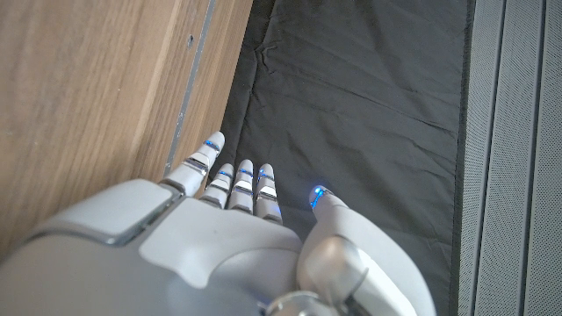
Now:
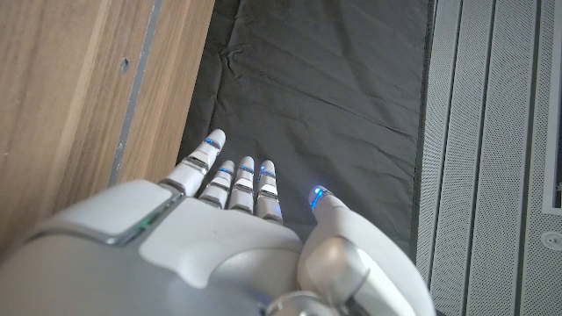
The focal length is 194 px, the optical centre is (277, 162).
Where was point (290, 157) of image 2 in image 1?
[321, 149]
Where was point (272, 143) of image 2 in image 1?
[304, 135]
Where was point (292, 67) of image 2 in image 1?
[324, 61]
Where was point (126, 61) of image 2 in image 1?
[191, 37]
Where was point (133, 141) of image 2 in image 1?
[189, 115]
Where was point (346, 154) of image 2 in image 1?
[379, 148]
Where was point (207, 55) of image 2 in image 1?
[244, 52]
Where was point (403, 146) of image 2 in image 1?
[442, 141]
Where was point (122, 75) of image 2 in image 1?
[187, 50]
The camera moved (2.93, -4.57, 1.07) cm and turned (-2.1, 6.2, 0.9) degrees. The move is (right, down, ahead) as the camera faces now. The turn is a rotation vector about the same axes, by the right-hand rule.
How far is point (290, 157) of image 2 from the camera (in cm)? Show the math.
Same point in image 1: (321, 149)
Lens distortion: small
With the camera's turn undone = (321, 149) rotated by (2.1, -6.2, -0.9) degrees = (299, 142)
Disparity in y = 142 - 157 = -15 px
Pixels from centre = 142 - 162 = -20 px
Depth = (focal length · move down - pixels from centre · move ahead) / disparity = (194 · (-4.57) - (-20) · 1.07) / (-15) = (-886.58 - (-21.4)) / (-15) = -865.18 / (-15) = 57.7 cm
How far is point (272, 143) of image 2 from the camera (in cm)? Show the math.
Same point in image 1: (304, 135)
Lens distortion: small
With the camera's turn undone = (304, 135) rotated by (2.1, -6.2, -0.9) degrees = (282, 128)
Disparity in y = 128 - 143 = -15 px
Pixels from centre = 128 - 162 = -34 px
Depth = (focal length · move down - pixels from centre · move ahead) / disparity = (194 · (-4.57) - (-34) · 1.07) / (-15) = (-886.58 - (-36.38)) / (-15) = -850.2 / (-15) = 56.7 cm
